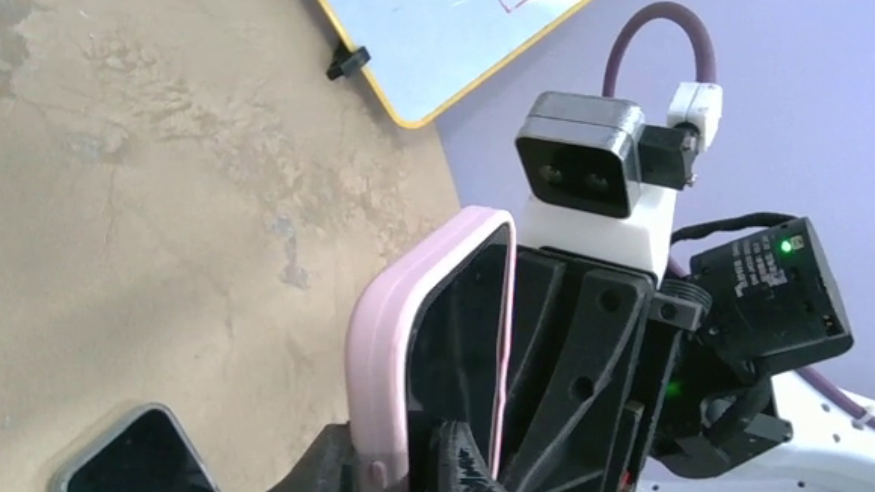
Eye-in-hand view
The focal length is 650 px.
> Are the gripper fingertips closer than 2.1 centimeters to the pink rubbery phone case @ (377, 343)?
No.
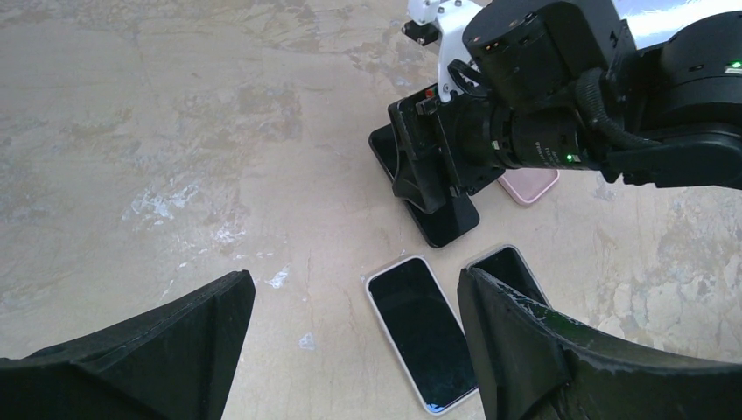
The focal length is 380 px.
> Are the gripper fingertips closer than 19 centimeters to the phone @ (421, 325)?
No.
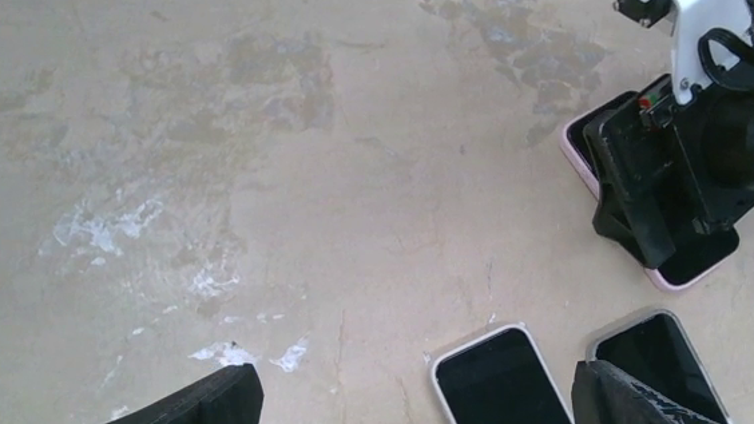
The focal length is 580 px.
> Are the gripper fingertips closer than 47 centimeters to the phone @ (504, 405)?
Yes.
